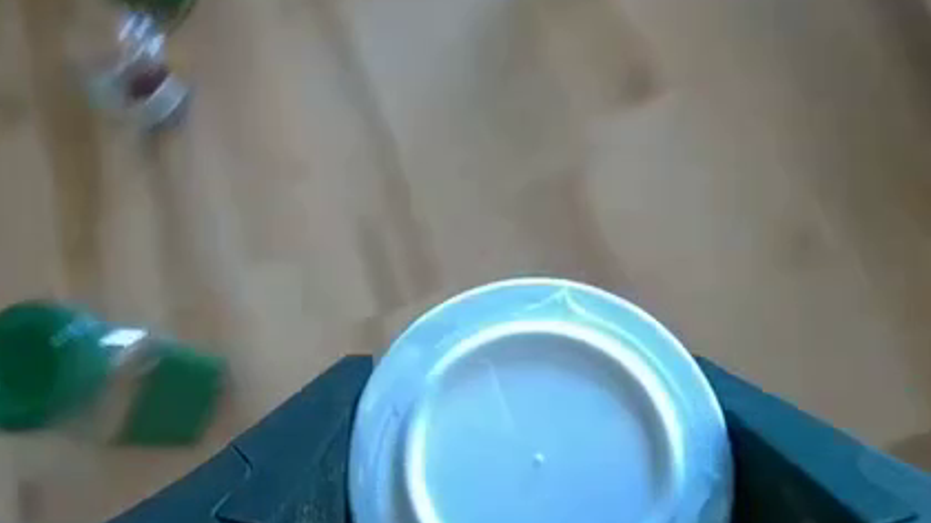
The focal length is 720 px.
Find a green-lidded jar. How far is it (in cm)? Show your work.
Location: (80, 373)
Opposite edges: (79, 430), (106, 323)
Size in the image = sqrt((106 - 79)^2 + (430 - 323)^2) = 110 px
Real size ≈ 3.7 cm
Distance from the camera = focal length * real size / size in the image = 720 * 3.7 / 110 = 24.2 cm
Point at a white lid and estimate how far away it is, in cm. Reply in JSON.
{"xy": [544, 477], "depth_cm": 8.1}
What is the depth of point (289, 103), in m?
0.368
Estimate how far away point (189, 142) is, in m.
0.369
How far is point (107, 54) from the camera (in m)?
0.331
